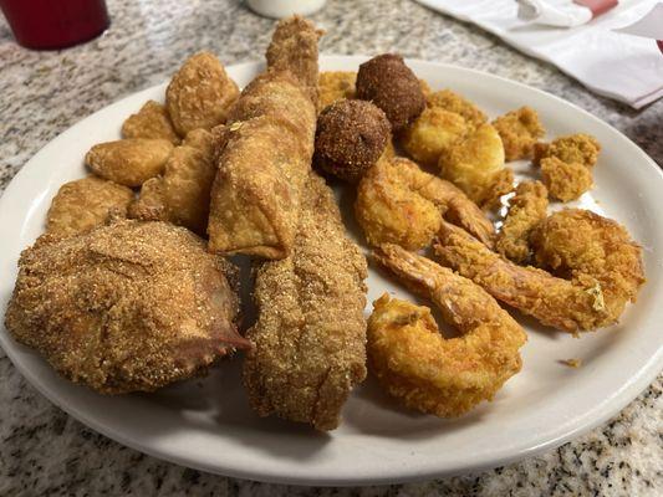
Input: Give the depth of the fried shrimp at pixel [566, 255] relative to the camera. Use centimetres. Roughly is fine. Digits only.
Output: 39
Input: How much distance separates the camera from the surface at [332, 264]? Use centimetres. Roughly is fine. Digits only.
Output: 36
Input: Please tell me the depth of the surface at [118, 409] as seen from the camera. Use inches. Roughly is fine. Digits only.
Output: 13
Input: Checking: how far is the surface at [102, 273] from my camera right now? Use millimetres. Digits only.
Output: 332
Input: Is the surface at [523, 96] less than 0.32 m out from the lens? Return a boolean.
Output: False
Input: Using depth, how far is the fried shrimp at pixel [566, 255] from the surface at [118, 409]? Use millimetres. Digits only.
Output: 199
